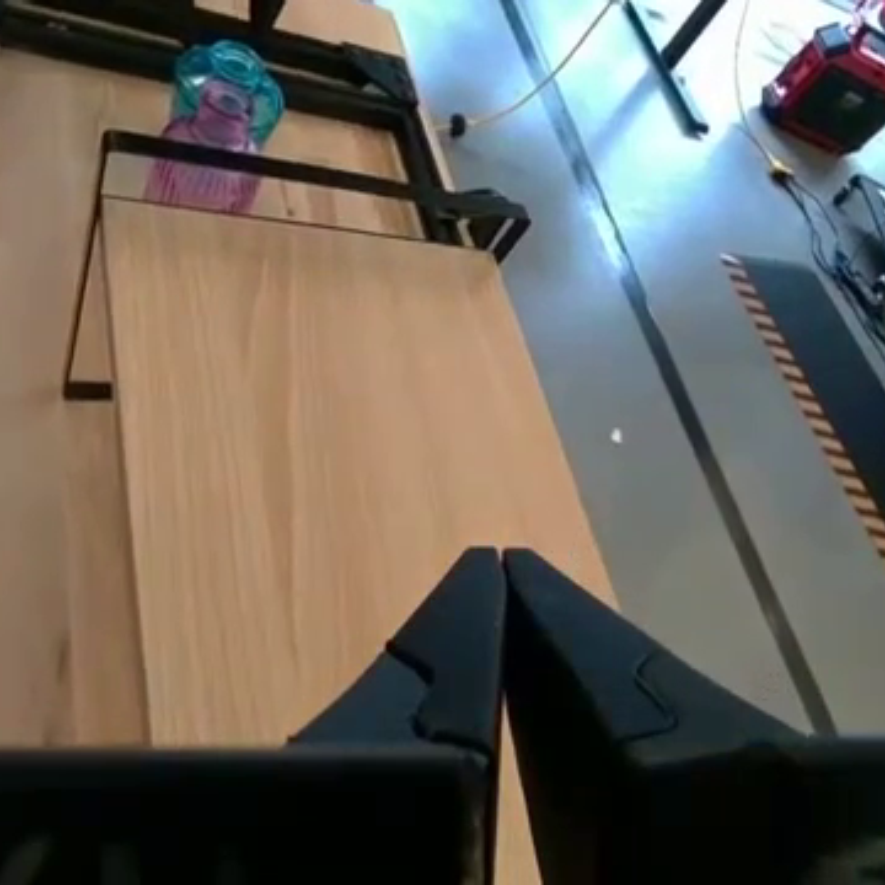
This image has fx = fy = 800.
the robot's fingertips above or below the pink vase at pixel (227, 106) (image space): below
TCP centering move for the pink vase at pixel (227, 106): 12 centimeters left and 7 centimeters up
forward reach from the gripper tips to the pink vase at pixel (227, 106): 36 centimeters
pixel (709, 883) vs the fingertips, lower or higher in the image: lower
